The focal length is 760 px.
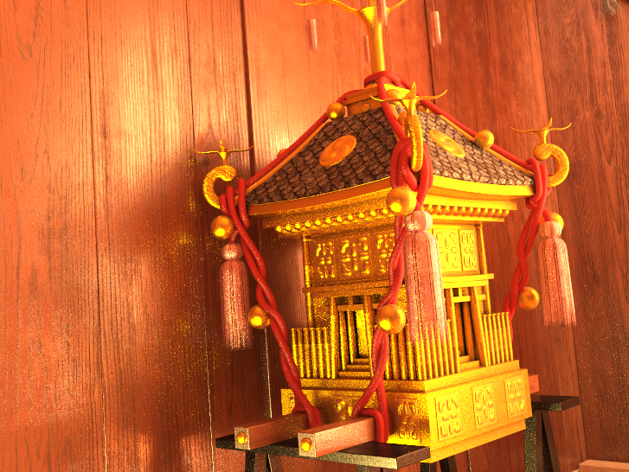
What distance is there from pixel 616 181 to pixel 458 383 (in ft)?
5.50

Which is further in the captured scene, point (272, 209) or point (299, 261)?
point (299, 261)

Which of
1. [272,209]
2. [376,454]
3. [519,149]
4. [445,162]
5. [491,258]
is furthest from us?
[519,149]

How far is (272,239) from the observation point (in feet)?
6.04

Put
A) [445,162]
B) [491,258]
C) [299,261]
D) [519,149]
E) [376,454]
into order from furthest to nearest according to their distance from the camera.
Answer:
[519,149]
[491,258]
[299,261]
[445,162]
[376,454]

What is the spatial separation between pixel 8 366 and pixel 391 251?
0.74 m

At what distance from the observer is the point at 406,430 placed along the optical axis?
4.68 feet

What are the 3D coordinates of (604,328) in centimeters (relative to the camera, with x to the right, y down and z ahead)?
(109, 35, 289)

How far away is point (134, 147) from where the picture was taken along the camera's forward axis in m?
1.59

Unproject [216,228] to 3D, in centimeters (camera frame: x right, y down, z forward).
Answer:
(-21, -2, 164)

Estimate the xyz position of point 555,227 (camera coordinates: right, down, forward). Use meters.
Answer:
(0.53, -0.02, 1.68)

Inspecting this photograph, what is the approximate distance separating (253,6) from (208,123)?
0.35m

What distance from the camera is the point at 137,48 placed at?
1621mm

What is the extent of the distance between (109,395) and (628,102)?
2210 millimetres

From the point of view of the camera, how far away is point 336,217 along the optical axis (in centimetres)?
154

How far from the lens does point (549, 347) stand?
282 cm

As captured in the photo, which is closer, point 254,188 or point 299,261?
point 254,188

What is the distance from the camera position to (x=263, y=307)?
5.27 feet

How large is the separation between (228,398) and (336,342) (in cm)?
30

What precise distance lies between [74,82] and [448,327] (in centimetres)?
88

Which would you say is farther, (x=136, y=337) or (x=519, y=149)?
(x=519, y=149)

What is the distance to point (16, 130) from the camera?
1.41 m

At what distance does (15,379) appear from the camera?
4.45ft
